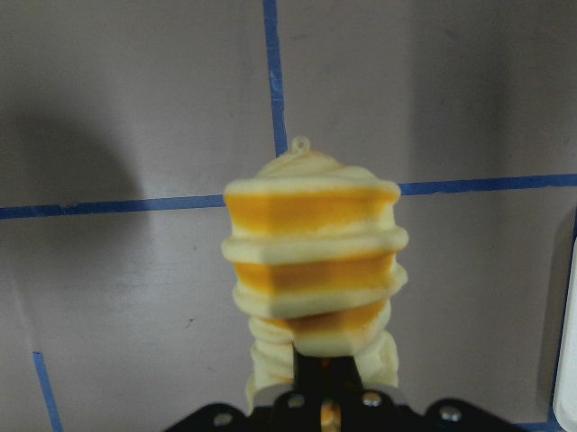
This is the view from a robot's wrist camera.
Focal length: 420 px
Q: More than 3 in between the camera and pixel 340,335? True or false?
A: true
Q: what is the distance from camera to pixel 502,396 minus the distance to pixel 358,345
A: 10.2 in
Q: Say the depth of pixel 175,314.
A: 14.8 in
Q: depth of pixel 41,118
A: 13.1 in
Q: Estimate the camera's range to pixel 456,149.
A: 12.9 in
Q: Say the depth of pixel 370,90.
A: 12.5 in
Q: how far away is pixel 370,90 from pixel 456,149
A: 3.2 in
